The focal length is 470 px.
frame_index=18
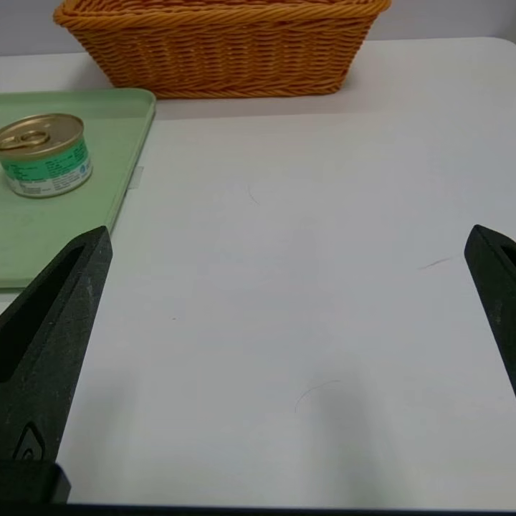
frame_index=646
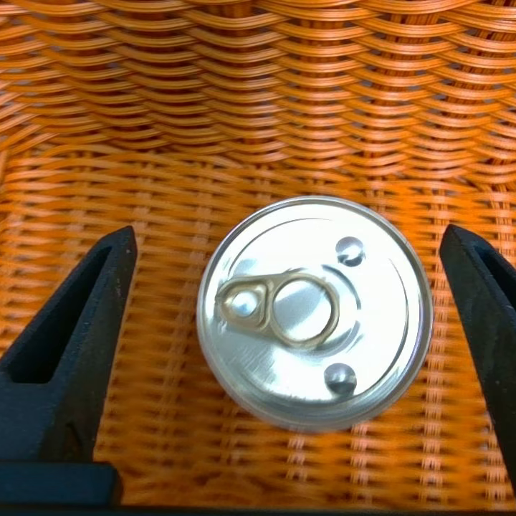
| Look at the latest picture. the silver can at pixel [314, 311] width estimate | 6.9 centimetres |
